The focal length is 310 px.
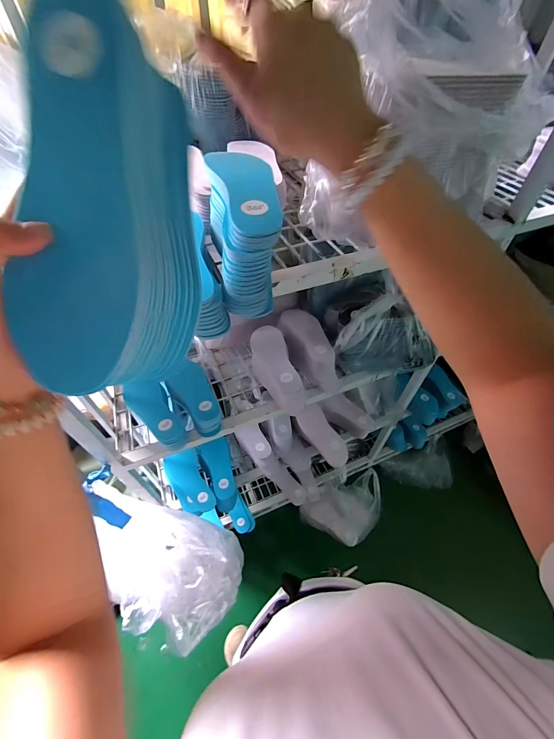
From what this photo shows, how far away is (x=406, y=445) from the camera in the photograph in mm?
1302

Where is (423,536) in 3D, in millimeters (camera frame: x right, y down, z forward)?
(645, 733, 1376)

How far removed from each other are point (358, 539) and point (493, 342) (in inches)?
45.69

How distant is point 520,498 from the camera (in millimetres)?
235

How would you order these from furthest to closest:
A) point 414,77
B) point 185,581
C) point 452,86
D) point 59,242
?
point 185,581
point 452,86
point 414,77
point 59,242

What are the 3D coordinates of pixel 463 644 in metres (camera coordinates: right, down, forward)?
(0.127, 0.187, 0.213)

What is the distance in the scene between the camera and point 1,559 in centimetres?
22.3

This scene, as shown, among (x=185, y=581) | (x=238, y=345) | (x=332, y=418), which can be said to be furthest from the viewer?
(x=332, y=418)

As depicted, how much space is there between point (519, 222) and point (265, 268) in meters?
0.482

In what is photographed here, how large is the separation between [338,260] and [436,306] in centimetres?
22.2

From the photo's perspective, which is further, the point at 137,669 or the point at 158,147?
the point at 137,669

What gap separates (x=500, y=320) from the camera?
0.772ft

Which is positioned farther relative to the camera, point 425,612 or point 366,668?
point 425,612

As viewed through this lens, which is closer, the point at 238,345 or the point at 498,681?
the point at 498,681

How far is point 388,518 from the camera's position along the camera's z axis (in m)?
1.459

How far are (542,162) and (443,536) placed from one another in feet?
4.482

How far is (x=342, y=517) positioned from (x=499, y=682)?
1.098 meters

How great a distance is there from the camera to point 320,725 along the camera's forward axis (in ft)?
0.646

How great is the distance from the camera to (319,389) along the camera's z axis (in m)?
0.702

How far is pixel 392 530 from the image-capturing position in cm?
144.4

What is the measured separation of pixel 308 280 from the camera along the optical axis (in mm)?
438

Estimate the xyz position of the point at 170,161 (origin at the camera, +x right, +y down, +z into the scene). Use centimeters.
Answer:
(-6.9, -13.5, 20.3)

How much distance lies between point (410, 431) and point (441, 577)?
2.044ft
